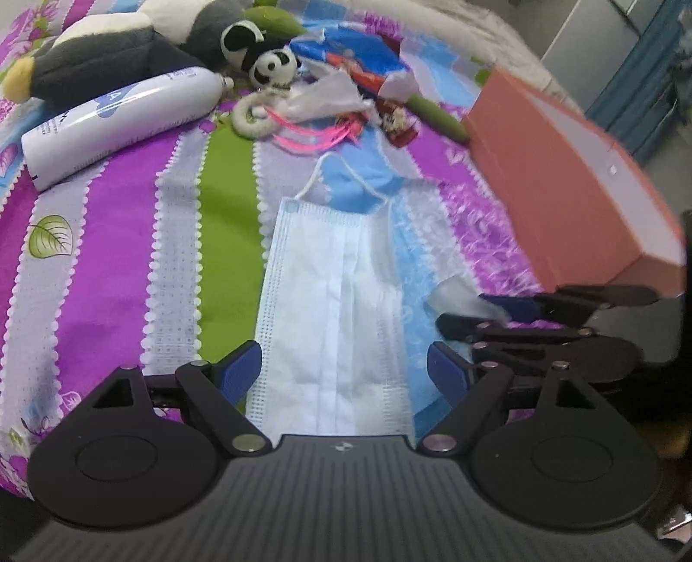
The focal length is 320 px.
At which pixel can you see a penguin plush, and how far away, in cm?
(108,56), 19.9 cm

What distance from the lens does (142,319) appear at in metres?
0.167

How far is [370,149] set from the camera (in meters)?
0.323

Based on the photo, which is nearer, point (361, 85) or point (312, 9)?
point (361, 85)

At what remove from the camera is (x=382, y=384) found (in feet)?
0.632

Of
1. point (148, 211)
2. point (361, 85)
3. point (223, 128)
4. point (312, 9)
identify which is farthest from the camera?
point (312, 9)

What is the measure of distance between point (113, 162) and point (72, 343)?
0.174m

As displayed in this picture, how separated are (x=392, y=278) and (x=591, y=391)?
0.562 feet

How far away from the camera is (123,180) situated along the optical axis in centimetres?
21.2

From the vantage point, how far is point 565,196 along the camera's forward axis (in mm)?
244

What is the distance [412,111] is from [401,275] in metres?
0.272

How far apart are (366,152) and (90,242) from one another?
264mm

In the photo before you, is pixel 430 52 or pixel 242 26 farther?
pixel 430 52

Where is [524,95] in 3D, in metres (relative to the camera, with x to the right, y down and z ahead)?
(0.201, -0.198, 0.283)

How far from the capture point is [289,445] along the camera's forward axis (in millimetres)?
58

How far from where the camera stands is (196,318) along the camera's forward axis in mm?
180

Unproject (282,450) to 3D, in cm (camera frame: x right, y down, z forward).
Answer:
(-1.3, 3.6, 5.7)

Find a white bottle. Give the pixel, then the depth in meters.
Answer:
(117, 126), 0.211 meters

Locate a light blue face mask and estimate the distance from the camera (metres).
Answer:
(342, 303), 0.215 metres

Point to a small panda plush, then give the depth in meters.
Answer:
[273,65], 0.295 meters

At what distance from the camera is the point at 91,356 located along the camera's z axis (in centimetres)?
14.4
